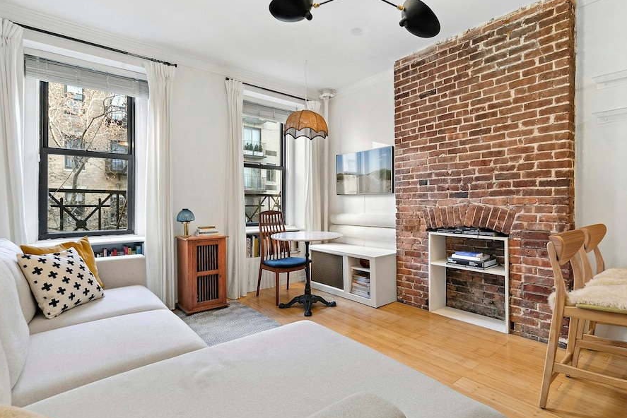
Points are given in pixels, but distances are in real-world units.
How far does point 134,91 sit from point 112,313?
93.2 inches

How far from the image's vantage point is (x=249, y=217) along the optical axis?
4638 mm

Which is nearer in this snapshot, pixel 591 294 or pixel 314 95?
pixel 591 294

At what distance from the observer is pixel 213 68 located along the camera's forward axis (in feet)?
12.9

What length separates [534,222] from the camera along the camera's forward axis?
2.61m

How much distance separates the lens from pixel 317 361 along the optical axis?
1323 mm

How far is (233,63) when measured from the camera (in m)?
3.92

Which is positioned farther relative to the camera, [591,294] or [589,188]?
[589,188]

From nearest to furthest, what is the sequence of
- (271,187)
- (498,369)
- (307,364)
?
(307,364) < (498,369) < (271,187)

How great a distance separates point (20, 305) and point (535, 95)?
147 inches

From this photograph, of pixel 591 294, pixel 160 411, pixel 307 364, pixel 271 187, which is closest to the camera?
pixel 160 411

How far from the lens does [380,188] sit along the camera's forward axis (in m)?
4.02

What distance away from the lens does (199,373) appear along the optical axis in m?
1.25

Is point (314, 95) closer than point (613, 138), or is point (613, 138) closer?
point (613, 138)

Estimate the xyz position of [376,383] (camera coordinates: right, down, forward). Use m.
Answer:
(0.22, 0.62, 1.16)

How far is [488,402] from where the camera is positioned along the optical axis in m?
1.80

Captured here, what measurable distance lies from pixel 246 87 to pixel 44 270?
2.94m

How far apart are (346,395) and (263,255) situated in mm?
2972

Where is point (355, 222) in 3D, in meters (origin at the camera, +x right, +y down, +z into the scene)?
(0.57, 0.19, 4.42)

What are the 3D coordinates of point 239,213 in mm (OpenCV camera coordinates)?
(-877, 57, 4042)

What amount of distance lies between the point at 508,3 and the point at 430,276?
98.0 inches

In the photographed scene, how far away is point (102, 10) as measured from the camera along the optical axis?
291 cm

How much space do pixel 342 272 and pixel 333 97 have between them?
2.55m
